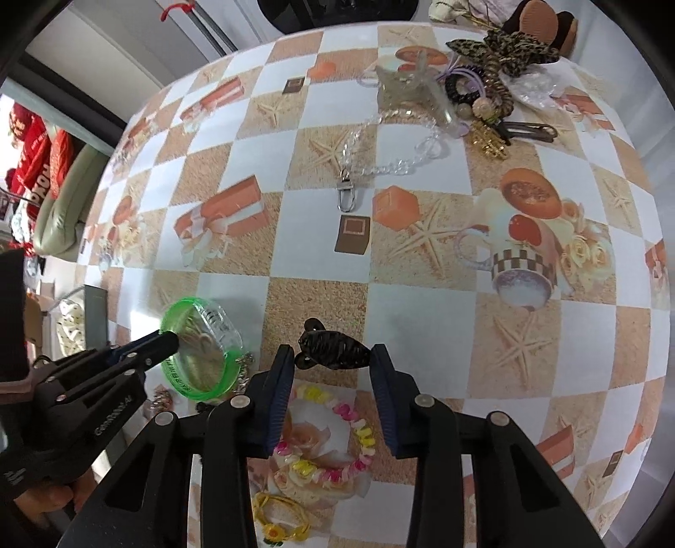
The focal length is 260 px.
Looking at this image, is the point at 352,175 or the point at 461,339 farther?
the point at 352,175

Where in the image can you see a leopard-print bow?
(501,48)

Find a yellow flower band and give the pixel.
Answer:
[280,518]

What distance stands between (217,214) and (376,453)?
214 mm

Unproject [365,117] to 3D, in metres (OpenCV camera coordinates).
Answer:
(0.028, -0.137, 0.175)

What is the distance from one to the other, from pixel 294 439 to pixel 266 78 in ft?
1.119

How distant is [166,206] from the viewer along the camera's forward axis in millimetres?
218

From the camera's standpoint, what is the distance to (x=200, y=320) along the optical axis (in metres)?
0.176

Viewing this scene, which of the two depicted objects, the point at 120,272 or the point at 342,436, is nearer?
the point at 342,436

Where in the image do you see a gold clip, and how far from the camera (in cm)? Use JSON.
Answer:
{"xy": [489, 141], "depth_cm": 14.4}

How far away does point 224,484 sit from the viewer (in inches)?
1.62

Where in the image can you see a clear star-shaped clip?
(414, 90)

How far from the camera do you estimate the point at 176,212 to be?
0.692 ft

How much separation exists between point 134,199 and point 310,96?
0.786ft

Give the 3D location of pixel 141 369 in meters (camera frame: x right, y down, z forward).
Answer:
(-0.120, 0.052, 0.127)

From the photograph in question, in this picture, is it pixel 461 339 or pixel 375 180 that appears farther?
pixel 375 180

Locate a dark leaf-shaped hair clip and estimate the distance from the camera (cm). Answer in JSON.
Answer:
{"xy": [331, 347], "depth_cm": 12.4}

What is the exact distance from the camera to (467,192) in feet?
0.483

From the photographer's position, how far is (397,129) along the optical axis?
6.55 inches

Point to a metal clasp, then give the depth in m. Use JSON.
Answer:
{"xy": [345, 187], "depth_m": 0.166}

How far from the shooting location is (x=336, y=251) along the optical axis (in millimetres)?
164

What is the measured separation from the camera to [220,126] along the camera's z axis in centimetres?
21.7

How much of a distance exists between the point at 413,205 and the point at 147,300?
9.60 inches
